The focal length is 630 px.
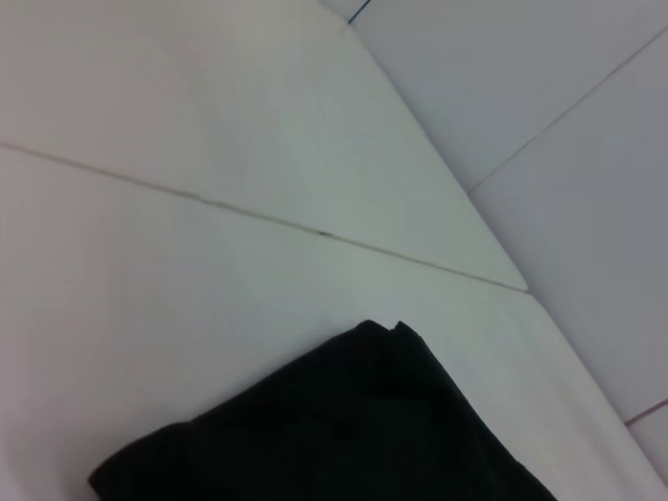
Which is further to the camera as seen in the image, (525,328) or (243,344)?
(525,328)

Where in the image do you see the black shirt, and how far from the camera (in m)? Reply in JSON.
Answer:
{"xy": [355, 428], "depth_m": 0.346}

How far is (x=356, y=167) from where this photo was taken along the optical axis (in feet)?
2.188

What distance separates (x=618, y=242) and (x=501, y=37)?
358mm

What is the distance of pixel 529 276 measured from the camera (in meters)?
0.896

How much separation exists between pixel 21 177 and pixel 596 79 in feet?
2.597

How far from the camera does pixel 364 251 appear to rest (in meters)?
0.541

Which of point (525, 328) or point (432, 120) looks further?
point (432, 120)

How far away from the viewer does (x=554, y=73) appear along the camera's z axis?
2.978 ft

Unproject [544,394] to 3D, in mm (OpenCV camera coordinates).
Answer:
(218, 140, 644)

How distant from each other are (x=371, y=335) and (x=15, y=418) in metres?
0.244

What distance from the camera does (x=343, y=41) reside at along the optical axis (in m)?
1.014

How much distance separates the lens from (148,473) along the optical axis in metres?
0.238

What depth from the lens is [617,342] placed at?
0.819m

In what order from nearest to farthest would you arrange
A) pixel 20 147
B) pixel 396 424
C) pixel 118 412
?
pixel 118 412 < pixel 20 147 < pixel 396 424

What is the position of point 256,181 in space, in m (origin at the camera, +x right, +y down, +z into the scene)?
(-0.053, -0.055, 0.476)

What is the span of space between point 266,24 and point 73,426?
63.0 cm

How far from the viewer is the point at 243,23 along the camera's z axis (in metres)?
0.704
